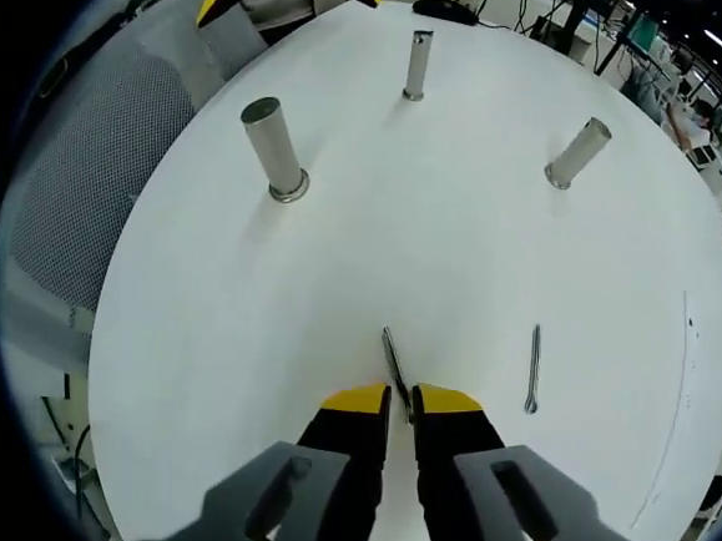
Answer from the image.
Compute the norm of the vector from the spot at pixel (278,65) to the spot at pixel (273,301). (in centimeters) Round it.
Approx. 26 cm
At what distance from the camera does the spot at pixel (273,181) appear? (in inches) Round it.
Approx. 6 in
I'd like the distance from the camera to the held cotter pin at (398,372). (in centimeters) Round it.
Approx. 12 cm
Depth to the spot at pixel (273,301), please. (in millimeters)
Approx. 137 mm
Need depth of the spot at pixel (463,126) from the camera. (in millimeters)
Approx. 173 mm
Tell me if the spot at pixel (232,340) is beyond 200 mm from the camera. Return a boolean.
False
